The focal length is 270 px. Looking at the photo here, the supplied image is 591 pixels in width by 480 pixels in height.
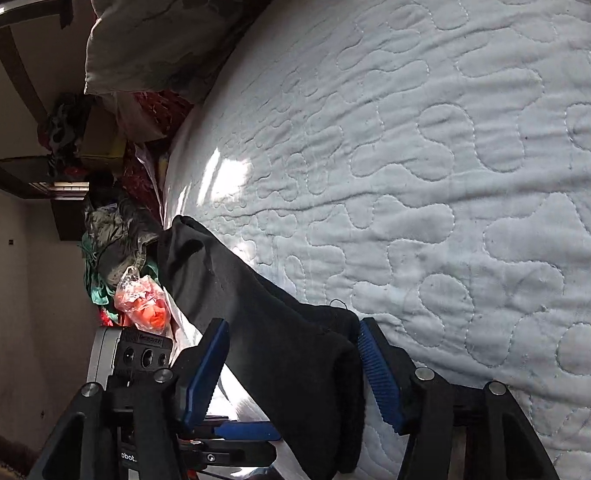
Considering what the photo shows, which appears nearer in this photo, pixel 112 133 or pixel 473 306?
pixel 473 306

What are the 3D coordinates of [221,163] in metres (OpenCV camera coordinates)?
(-0.082, -0.087, 0.282)

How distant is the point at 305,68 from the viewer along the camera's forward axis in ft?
0.52

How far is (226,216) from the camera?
0.27 meters

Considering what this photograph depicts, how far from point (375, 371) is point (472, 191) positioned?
0.247 feet

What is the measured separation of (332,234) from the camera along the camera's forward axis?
0.14 meters

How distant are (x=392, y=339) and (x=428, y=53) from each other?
0.420 feet

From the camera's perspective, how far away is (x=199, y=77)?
400 mm

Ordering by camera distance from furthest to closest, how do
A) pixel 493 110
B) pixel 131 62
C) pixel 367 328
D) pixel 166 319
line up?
pixel 166 319
pixel 131 62
pixel 367 328
pixel 493 110

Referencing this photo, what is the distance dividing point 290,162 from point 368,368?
13.4cm

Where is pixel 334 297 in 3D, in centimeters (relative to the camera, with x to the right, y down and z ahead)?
(2.1, 3.1, 14.0)

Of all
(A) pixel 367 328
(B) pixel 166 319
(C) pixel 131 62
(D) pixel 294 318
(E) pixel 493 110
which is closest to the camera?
(E) pixel 493 110

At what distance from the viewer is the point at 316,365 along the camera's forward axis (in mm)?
129

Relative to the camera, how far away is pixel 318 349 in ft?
0.42

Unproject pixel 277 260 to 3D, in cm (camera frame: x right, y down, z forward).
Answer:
(-1.3, 1.5, 18.7)

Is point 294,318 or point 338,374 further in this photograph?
point 294,318

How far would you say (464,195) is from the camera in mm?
80

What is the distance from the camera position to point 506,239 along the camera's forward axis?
0.07m

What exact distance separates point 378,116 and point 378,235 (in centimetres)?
5.7

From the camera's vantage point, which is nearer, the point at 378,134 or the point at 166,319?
the point at 378,134

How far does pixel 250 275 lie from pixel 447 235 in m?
0.15

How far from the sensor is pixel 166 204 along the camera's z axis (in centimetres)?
77.4
